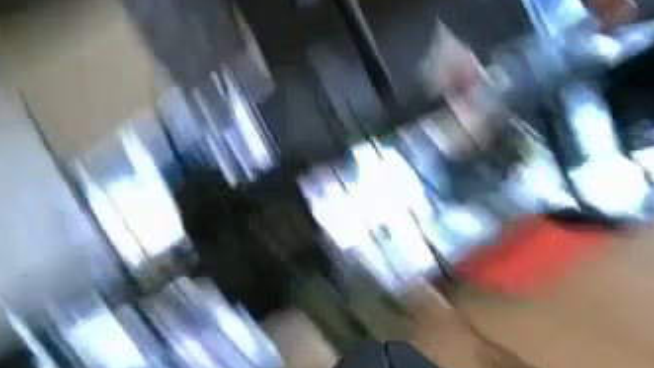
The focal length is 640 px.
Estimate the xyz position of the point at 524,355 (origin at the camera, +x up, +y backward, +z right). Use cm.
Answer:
(-12.8, -46.7, 14.8)

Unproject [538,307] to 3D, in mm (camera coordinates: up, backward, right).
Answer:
(-104, -528, 178)

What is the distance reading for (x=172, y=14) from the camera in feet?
9.341

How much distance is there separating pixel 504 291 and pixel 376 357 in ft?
2.039

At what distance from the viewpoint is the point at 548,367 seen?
432mm

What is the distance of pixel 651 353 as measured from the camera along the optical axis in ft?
1.262

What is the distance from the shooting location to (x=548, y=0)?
318.0cm

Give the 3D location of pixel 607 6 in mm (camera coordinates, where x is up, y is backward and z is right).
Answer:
(834, -3142, 1337)

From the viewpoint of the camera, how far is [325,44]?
300.4 centimetres

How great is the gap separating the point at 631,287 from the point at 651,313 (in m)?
0.050

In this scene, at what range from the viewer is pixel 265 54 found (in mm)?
2943

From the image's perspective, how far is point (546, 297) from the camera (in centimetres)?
53.9

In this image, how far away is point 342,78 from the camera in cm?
298.8

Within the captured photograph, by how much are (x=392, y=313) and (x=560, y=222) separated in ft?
0.855

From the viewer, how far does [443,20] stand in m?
3.122
